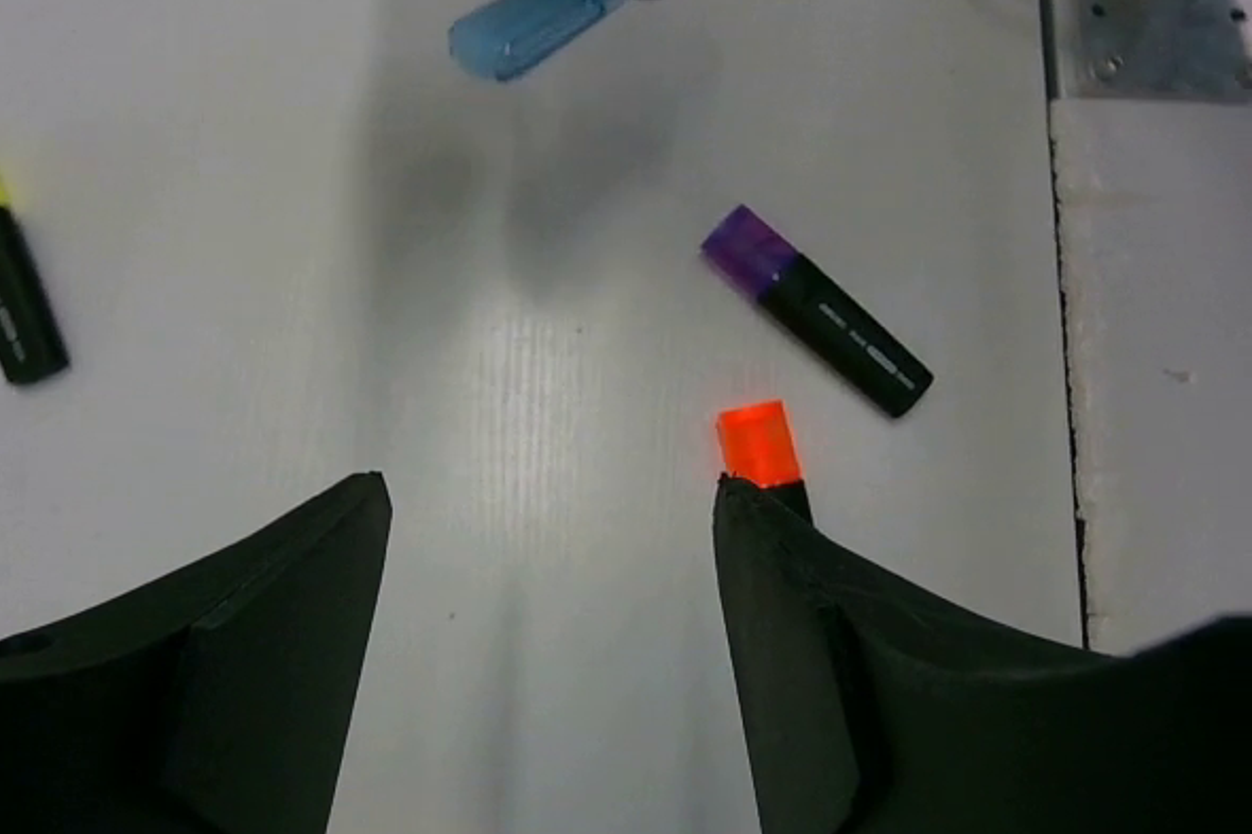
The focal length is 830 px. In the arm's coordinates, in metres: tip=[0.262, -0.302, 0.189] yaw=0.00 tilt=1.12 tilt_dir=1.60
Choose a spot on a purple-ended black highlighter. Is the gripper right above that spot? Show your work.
Purple-ended black highlighter: pixel (745, 247)
Where the gripper would land: (589, 557)
Offset right in the image ~ 0.064 m
Offset up in the image ~ 0.120 m
Image right, in the arm's axes = (cos(yaw), sin(yaw)) = (cos(0.00), sin(0.00)) = (1.000, 0.000)
Image up, in the arm's axes = (-sin(yaw), cos(yaw)) = (0.000, 1.000)
Move = offset right * image right + offset up * image up = 0.064 * (1.000, 0.000) + 0.120 * (0.000, 1.000) = (0.064, 0.120) m
Goal = tip + move = (0.262, -0.302) + (0.064, 0.120) = (0.326, -0.182) m
Length of the move = sqrt(0.064**2 + 0.120**2) = 0.136 m
Lined up (within 0.02 m)? 0.136 >= 0.02, so no
